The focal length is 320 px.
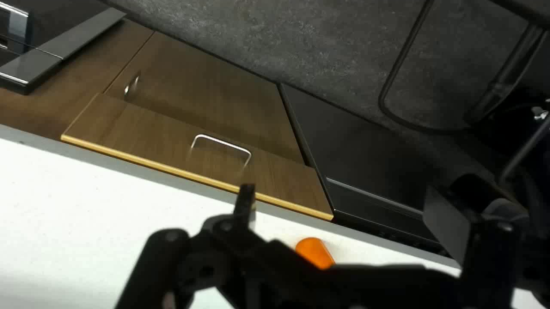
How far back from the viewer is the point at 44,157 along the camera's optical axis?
40.9 centimetres

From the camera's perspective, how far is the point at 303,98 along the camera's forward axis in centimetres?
116.7

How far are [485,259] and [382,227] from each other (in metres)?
0.60

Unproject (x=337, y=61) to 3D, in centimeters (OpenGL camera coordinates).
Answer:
(24.8, 38.2, -128.4)

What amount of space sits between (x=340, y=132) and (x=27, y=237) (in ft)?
2.76

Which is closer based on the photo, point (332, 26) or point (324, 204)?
point (324, 204)

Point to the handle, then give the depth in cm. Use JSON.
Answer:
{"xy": [221, 141], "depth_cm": 55.9}

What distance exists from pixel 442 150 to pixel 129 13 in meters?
1.54

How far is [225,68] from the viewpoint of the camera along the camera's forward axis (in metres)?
1.07

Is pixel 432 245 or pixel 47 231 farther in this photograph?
pixel 432 245

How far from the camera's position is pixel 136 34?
0.95 meters

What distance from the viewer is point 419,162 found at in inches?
48.67

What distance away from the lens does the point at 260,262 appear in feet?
0.29

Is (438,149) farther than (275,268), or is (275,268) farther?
(438,149)

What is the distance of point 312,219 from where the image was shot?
0.57 metres

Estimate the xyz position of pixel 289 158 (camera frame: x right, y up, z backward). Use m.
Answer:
(0.032, -0.007, -0.745)

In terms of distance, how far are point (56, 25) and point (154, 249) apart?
2.675ft

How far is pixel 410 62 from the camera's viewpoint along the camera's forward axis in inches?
52.51
